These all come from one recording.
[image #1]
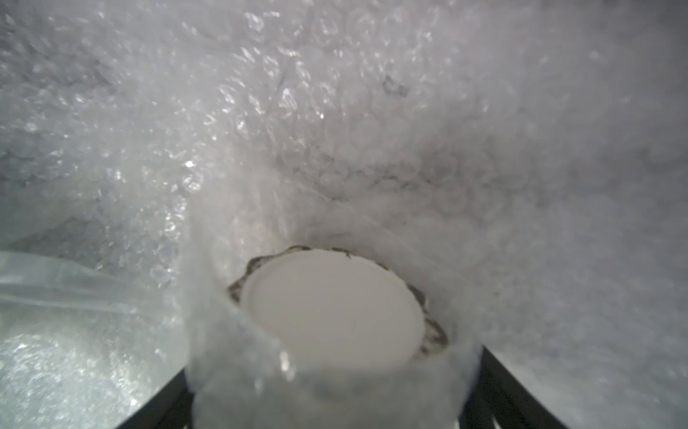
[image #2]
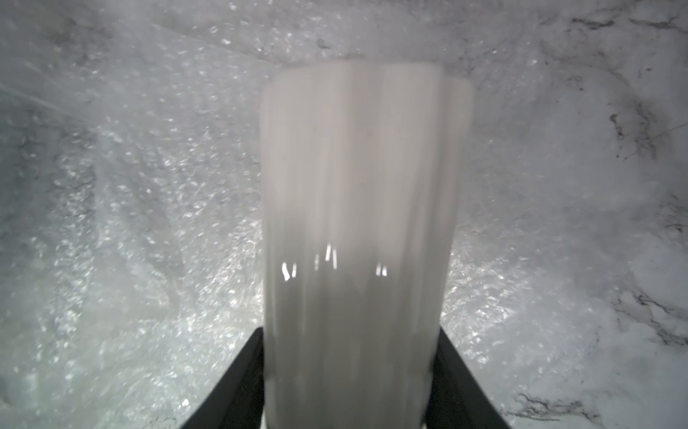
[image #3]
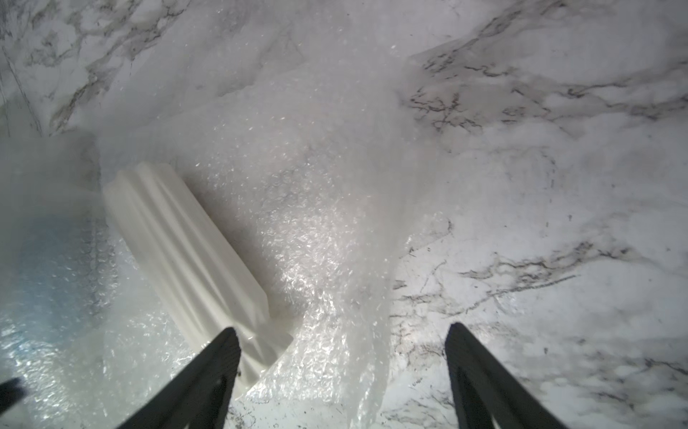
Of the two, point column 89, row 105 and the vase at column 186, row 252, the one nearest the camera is the vase at column 186, row 252.
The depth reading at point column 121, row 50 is 0.272 m.
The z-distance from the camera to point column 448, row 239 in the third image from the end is 0.092 m.
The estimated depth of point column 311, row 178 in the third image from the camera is 0.210 m.
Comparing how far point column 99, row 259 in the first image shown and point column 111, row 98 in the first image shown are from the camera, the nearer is point column 111, row 98 in the first image shown.
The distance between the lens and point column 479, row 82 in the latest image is 0.180 m.
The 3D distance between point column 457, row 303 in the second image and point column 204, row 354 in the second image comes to 0.203 m.
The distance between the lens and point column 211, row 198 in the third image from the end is 0.105 m.
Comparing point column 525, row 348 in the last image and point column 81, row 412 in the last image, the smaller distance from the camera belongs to point column 525, row 348 in the last image.
